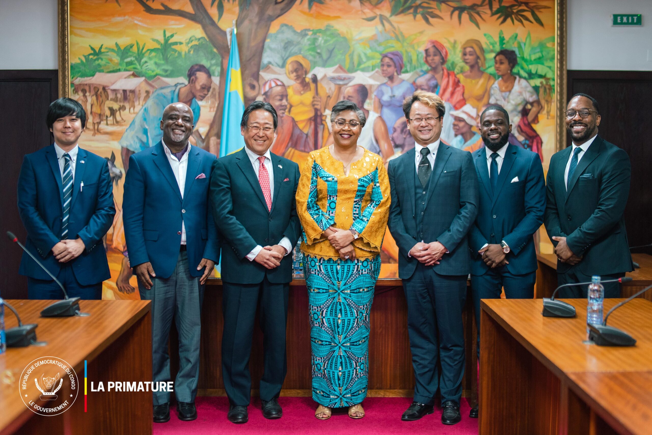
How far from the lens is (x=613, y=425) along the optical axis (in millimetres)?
1342

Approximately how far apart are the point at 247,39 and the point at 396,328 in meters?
2.86

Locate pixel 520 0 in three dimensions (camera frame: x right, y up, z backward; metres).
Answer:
(1.76, 1.96, -4.60)

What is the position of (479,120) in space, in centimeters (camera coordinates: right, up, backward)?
(141, 90, -470)

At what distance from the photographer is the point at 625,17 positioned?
4645 millimetres

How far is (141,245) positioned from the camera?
292cm

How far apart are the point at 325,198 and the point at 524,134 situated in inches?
102

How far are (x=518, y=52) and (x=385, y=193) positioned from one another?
2.55 meters

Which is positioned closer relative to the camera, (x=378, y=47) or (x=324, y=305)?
(x=324, y=305)

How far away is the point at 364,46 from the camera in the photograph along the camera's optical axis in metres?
4.55

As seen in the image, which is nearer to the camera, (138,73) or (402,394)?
(402,394)

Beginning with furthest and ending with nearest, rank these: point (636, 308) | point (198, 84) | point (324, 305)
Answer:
point (198, 84) > point (324, 305) > point (636, 308)

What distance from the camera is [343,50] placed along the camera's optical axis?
455 cm

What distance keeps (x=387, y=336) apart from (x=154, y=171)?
1780mm

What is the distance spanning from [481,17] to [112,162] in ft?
11.7

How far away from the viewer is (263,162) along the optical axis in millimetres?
3010

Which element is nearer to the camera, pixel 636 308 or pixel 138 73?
pixel 636 308

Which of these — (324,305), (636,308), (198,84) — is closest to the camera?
(636,308)

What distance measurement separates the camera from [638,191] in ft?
15.4

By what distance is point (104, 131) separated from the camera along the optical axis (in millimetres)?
4594

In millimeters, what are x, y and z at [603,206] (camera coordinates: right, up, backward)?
(1580, 65, -2896)

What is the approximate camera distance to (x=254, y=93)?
4.56 m

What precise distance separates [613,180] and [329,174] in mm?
1630
